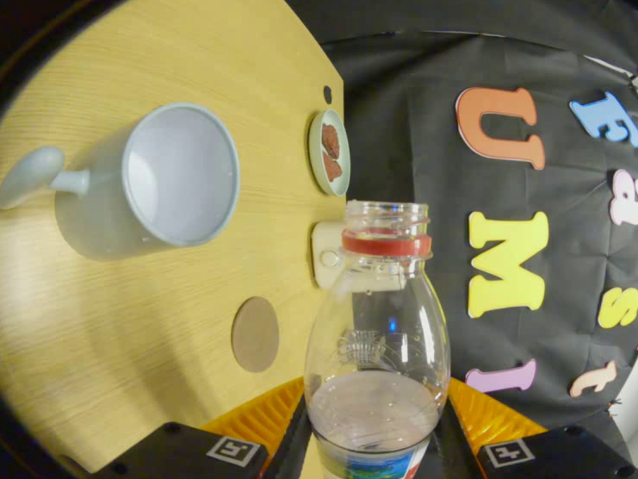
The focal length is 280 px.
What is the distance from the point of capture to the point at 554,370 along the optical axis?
65.8 cm

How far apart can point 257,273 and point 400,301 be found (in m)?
0.298

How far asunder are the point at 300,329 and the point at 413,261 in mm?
405

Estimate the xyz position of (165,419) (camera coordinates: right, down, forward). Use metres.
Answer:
(-0.149, 0.170, 0.172)

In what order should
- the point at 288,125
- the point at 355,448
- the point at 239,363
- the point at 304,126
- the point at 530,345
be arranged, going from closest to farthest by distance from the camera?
the point at 355,448
the point at 239,363
the point at 288,125
the point at 304,126
the point at 530,345

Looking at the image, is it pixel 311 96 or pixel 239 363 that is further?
pixel 311 96

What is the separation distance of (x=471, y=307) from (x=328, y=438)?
0.801 metres

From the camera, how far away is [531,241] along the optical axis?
68.0 centimetres

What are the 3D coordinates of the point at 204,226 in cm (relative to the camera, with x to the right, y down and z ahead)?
(-6.0, -0.9, 13.9)

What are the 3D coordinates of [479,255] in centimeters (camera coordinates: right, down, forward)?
(45.9, 4.4, 72.2)

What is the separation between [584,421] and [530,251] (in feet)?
3.664

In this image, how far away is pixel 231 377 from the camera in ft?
0.902

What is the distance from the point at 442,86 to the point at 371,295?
922 mm

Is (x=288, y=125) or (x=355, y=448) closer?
(x=355, y=448)

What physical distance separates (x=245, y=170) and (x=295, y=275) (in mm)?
213

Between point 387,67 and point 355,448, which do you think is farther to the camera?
point 387,67

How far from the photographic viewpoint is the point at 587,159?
605mm

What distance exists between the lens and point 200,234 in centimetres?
13.3

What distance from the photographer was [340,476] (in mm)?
90

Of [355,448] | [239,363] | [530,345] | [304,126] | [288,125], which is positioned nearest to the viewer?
[355,448]

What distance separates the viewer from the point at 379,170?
30.45 inches

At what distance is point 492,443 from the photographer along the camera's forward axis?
0.181 feet

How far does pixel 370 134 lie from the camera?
0.772 meters
